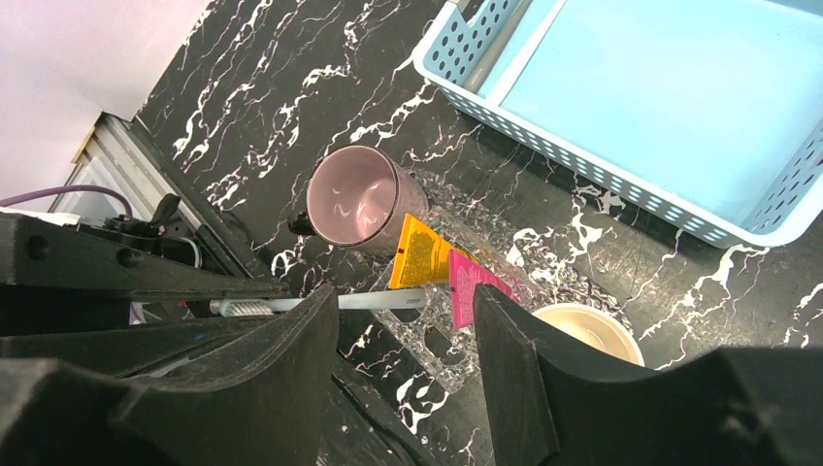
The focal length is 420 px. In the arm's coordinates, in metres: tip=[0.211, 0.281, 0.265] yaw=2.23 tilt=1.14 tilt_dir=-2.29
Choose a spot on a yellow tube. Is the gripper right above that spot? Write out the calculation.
Yellow tube: pixel (421, 259)
Where the gripper would land: (511, 314)
Offset right in the image ≈ -0.033 m
Offset up in the image ≈ 0.032 m
Image right, in the arm's axes = (cos(yaw), sin(yaw)) = (cos(2.23), sin(2.23)) = (-0.612, 0.790)
Image up, in the arm's axes = (-sin(yaw), cos(yaw)) = (-0.790, -0.612)
Move = offset right · image right + offset up · image up = -0.033 · (-0.612, 0.790) + 0.032 · (-0.790, -0.612) = (-0.005, -0.046) m
Target = tip + move = (0.211, 0.281) + (-0.005, -0.046) = (0.206, 0.235) m
Length of the move = √((-0.005)² + (-0.046)²) = 0.046 m
Lined up (within 0.02 m)? 0.046 ≥ 0.02, so no
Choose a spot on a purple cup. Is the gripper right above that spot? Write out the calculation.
Purple cup: pixel (364, 193)
Where the gripper would land: (511, 314)
Offset right in the image ≈ -0.136 m
Offset up in the image ≈ 0.126 m
Image right, in the arm's axes = (cos(yaw), sin(yaw)) = (cos(2.23), sin(2.23)) = (-0.612, 0.790)
Image up, in the arm's axes = (-sin(yaw), cos(yaw)) = (-0.790, -0.612)
Move = offset right · image right + offset up · image up = -0.136 · (-0.612, 0.790) + 0.126 · (-0.790, -0.612) = (-0.016, -0.185) m
Target = tip + move = (0.211, 0.281) + (-0.016, -0.185) = (0.195, 0.096) m
Length of the move = √((-0.016)² + (-0.185)²) = 0.186 m
Lined up (within 0.02 m)? 0.186 ≥ 0.02, so no
